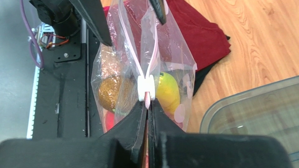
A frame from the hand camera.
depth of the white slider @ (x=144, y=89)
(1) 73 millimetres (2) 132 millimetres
(2) 132 millimetres
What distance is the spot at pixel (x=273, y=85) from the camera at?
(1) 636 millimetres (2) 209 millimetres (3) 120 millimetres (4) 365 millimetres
(4) 365 millimetres
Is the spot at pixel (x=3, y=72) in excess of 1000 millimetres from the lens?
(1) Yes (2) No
(2) No
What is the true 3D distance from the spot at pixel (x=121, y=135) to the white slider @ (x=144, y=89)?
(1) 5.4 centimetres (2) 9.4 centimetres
(1) 5.4 centimetres
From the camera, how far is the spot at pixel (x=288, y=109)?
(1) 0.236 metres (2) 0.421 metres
(2) 0.421 metres
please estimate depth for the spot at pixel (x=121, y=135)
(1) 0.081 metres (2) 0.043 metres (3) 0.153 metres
(1) 0.081 metres
